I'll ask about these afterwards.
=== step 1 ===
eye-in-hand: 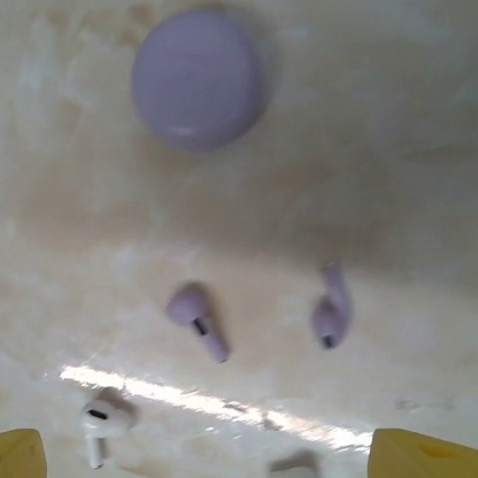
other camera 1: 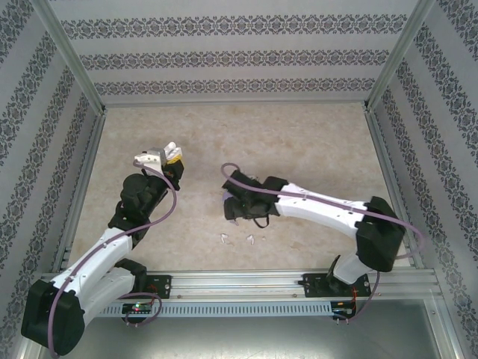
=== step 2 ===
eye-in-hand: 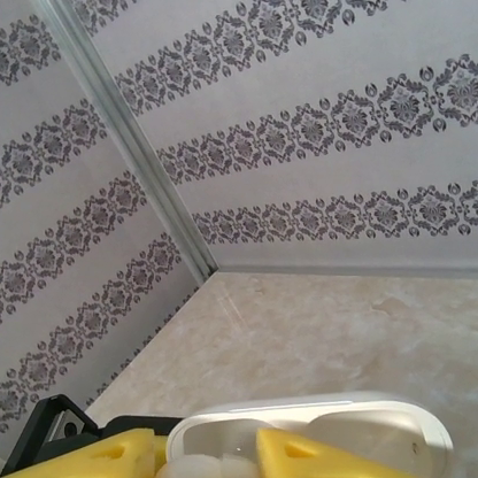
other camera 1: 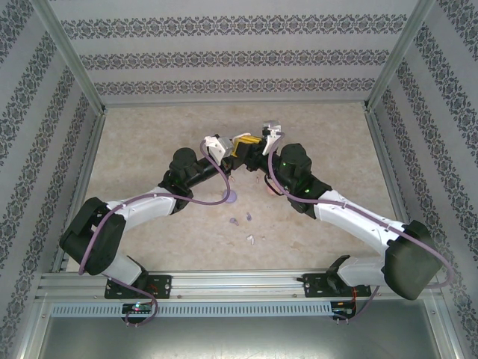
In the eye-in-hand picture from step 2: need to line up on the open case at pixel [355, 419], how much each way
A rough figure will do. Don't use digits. three centimetres to the right and one centimetre up
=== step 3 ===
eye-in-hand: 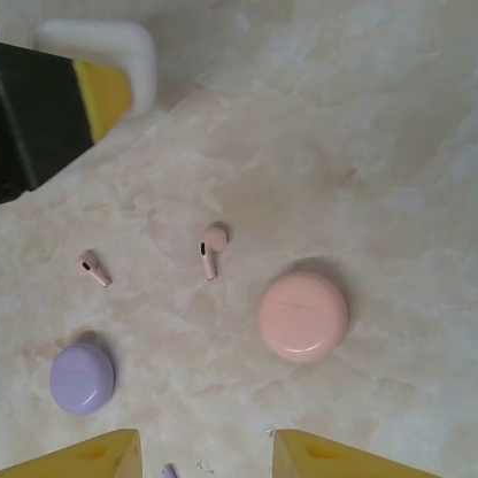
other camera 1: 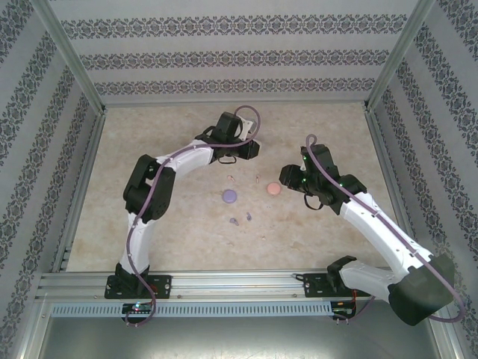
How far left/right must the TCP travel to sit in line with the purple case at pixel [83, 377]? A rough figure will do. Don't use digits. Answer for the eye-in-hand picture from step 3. eight centimetres to the left
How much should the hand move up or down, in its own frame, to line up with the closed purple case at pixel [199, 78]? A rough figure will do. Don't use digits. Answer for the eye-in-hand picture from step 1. seven centimetres up
